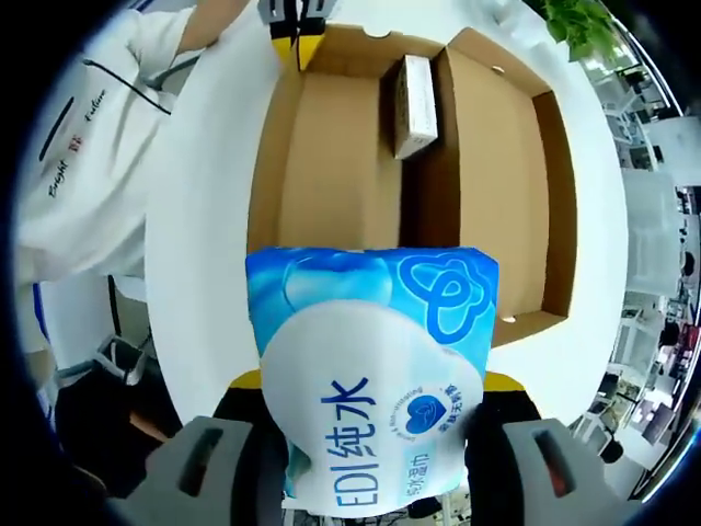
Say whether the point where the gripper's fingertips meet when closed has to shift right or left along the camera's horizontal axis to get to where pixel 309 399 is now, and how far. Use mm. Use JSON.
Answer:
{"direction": "left", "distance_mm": 29}

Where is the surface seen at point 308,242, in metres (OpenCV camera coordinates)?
(-0.063, -0.026, 0.234)

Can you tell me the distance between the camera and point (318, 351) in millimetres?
61

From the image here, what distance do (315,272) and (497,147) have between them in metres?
0.21

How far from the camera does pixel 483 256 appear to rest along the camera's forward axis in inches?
3.11

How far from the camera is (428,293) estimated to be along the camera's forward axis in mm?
71

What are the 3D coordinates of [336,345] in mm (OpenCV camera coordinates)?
(-9, 22, 62)

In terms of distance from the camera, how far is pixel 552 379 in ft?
1.11

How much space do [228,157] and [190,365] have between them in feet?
0.88

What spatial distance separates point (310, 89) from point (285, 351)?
0.29m

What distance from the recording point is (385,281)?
0.233ft

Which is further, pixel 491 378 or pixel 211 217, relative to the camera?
pixel 211 217

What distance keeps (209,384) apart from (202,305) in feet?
0.37

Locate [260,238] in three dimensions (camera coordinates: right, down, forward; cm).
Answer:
(-8.3, -2.2, 16.2)

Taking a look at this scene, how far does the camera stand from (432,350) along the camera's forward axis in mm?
65

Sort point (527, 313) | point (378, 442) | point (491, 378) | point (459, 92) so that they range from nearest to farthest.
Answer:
point (378, 442)
point (491, 378)
point (459, 92)
point (527, 313)

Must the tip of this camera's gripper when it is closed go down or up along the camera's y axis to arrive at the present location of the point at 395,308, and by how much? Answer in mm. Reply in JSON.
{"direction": "up", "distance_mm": 43}

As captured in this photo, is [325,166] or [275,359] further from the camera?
[325,166]

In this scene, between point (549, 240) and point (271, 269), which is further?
point (549, 240)

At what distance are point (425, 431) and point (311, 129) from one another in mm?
277

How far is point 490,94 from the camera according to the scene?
0.17m

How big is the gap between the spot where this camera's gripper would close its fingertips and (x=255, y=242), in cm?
12.2

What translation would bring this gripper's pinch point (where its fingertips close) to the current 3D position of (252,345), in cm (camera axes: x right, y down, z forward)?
(-14.6, 3.5, 10.4)

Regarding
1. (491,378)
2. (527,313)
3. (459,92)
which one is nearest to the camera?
(491,378)

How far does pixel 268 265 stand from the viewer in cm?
7.3

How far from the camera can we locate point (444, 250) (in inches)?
3.11

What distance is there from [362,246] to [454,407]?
0.20 meters
